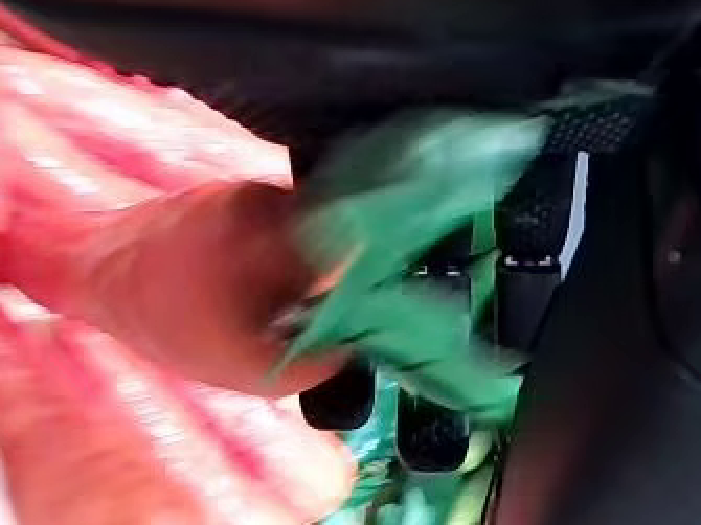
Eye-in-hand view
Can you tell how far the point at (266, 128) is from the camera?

It's about 7.3cm away.

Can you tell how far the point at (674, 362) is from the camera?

It's about 4.9cm away.

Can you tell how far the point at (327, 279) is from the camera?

It's about 9.0cm away.

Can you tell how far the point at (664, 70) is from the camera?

It's about 5.1cm away.

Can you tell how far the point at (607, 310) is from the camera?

It's about 5.6cm away.

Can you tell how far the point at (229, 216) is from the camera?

It's about 10.4cm away.

